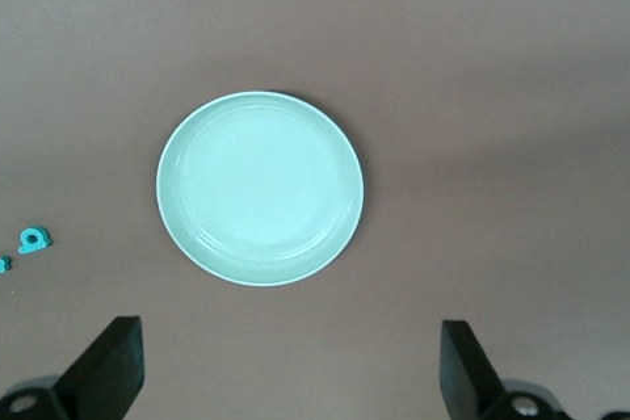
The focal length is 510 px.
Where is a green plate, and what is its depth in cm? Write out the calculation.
Location: (259, 188)
Edges: (156, 189), (364, 189)
Apparent size = 364 − 156 = 208 px
True size ≈ 19.9 cm
Depth = focal length × true size ÷ apparent size = 510 × 19.9 ÷ 208 = 48.8 cm
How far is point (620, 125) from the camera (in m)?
0.494
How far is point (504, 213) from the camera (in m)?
0.518
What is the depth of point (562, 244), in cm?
52.7
